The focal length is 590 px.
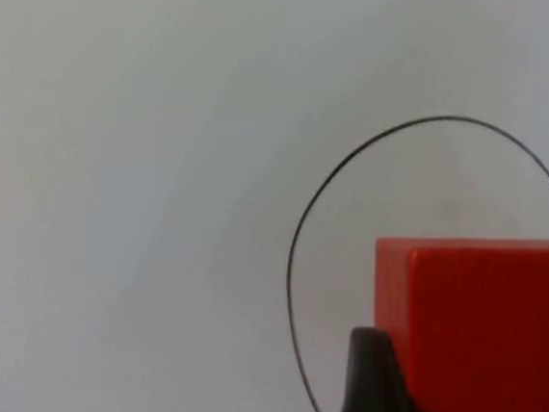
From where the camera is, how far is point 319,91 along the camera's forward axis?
0.172 m

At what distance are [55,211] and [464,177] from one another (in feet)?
0.397

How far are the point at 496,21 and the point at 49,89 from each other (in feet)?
0.436

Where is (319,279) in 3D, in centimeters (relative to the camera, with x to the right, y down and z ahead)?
(1.3, 2.1, 16.9)

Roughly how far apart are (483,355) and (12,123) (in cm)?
15.2

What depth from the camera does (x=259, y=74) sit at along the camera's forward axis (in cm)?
17.4

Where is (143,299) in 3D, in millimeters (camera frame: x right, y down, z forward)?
(-39, 28, 175)

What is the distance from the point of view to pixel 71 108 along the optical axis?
0.180 m

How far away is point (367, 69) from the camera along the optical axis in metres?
0.171

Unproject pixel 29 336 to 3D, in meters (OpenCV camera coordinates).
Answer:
(-0.073, 0.039, 0.179)

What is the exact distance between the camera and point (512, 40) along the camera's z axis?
168 mm

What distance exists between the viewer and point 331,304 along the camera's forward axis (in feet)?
0.554

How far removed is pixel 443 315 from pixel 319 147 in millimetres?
87

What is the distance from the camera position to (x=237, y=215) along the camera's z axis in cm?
17.3

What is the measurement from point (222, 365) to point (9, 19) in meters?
0.123

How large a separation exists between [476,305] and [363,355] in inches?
0.84

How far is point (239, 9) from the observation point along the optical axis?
17.6 cm

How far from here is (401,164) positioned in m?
0.169
